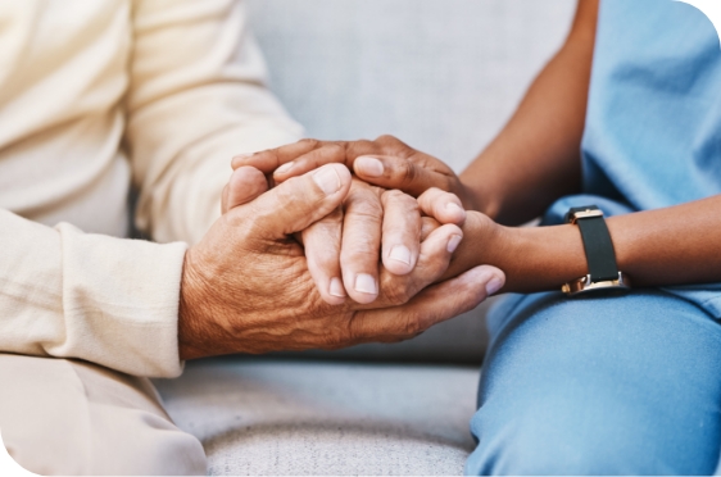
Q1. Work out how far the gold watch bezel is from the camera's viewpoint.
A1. 573 millimetres

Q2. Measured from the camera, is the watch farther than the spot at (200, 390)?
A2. no

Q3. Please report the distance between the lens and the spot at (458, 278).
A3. 572 millimetres

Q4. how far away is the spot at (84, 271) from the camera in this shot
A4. 556 millimetres

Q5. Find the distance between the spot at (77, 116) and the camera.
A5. 653 millimetres

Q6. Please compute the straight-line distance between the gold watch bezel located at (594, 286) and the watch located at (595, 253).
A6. 18 millimetres

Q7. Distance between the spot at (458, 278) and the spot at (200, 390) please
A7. 193 millimetres

